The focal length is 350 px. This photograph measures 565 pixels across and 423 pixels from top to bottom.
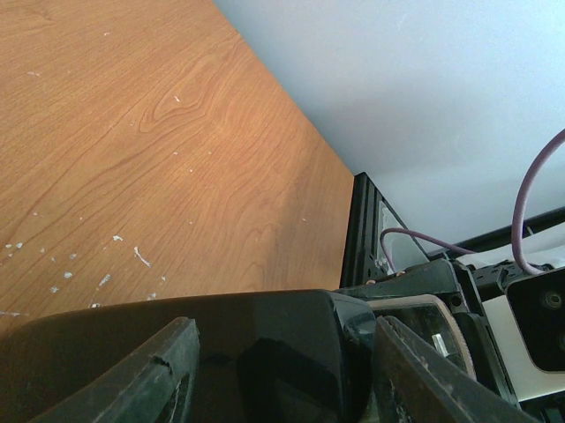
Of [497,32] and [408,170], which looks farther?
[408,170]

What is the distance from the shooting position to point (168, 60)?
15.64 inches

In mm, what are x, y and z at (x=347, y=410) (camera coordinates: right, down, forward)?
(17, 49, 85)

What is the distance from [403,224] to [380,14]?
1.403ft

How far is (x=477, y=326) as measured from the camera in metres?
0.172

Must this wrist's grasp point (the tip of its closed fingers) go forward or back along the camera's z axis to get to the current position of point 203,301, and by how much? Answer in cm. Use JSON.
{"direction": "forward", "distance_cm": 2.8}

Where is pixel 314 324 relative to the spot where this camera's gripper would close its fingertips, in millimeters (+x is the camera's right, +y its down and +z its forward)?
(9, -3, 2)

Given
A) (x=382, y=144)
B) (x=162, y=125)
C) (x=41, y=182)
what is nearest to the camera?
(x=41, y=182)

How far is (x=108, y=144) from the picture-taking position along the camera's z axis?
11.58 inches

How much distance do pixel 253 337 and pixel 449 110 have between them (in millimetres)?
621

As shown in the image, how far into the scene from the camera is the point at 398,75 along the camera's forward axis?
58.2 centimetres

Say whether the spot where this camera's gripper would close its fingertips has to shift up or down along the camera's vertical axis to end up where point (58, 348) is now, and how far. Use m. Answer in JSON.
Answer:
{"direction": "down", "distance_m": 0.026}

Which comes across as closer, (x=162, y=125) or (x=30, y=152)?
(x=30, y=152)

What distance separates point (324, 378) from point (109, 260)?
21.6 cm

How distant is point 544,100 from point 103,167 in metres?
0.655

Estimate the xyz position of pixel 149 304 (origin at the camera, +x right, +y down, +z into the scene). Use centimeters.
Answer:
(-5.2, 3.7, 13.7)

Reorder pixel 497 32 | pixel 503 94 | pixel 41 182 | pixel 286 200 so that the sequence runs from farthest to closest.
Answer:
pixel 503 94 → pixel 497 32 → pixel 286 200 → pixel 41 182

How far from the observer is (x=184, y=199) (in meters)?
0.333

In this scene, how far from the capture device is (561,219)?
0.656m

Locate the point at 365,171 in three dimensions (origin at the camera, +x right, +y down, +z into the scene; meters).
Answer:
(0.178, -0.085, 0.714)

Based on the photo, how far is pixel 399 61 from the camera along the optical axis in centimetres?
56.8

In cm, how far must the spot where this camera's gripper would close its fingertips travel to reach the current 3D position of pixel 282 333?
0.6

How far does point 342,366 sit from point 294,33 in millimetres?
597

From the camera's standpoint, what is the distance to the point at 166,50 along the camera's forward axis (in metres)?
0.403

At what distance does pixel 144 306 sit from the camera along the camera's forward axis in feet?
0.452

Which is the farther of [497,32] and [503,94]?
[503,94]

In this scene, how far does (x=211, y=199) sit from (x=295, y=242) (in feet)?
0.439
